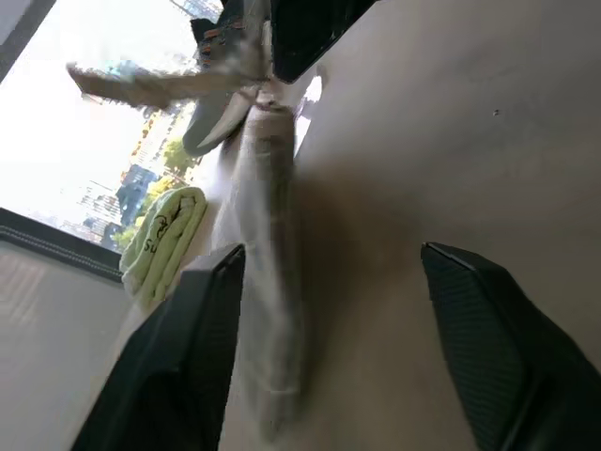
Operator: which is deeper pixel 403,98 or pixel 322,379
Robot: Pixel 403,98.
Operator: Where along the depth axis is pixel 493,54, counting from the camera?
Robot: 136 mm.
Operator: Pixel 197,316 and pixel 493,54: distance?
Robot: 139 mm.
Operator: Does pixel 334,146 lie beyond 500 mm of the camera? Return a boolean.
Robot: False
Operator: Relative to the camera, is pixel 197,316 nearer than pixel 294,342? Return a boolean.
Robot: True
